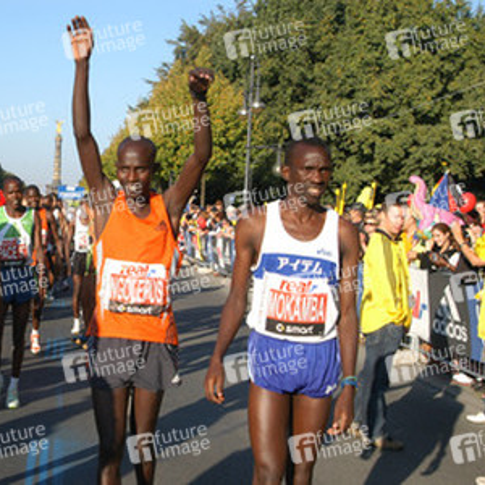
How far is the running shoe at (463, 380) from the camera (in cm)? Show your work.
Opposite edges: (452, 376), (475, 382)
Actual size across the view: about 23.3 cm
Apparent size = sqrt((475 - 452)^2 + (382 - 376)^2) = 24 px
Focal length: about 970 px
Distance = focal length * actual size / apparent size = 970 * 23.3 / 24 = 941.7 cm
